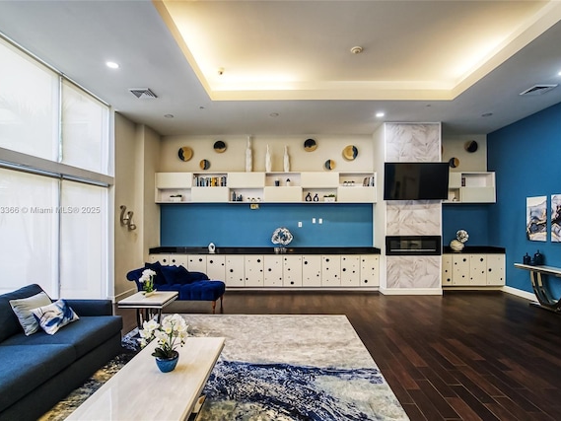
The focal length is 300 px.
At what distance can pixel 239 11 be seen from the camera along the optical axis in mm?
3206

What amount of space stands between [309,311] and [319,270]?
1.39m

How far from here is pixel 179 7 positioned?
315 centimetres

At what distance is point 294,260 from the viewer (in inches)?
239

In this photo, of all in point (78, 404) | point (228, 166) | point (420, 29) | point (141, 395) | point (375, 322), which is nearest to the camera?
point (141, 395)

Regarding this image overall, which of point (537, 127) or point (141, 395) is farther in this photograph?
point (537, 127)

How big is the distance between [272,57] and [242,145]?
275 cm

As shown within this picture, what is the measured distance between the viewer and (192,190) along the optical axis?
21.0 ft

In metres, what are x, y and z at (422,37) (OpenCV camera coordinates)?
(1.79, -2.16, 3.65)

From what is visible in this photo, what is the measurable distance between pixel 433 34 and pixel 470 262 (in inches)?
180

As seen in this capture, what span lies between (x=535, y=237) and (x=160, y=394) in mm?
6373

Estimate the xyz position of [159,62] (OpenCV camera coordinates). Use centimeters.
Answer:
(-146, -179, 361)

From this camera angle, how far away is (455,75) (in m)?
4.65

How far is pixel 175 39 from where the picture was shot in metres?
3.21

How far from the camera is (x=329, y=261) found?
606 centimetres

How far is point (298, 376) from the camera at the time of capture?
2.68 m

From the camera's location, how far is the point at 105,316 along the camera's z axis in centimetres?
313

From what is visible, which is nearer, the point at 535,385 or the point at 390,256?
the point at 535,385

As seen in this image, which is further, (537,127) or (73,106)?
(537,127)

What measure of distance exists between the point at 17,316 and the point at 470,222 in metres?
7.67

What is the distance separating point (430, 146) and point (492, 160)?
6.16 ft

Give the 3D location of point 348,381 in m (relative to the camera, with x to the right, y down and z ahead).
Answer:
(0.60, 1.51, 2.59)

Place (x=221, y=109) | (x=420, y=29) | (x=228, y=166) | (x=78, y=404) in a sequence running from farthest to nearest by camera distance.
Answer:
(x=228, y=166), (x=221, y=109), (x=420, y=29), (x=78, y=404)
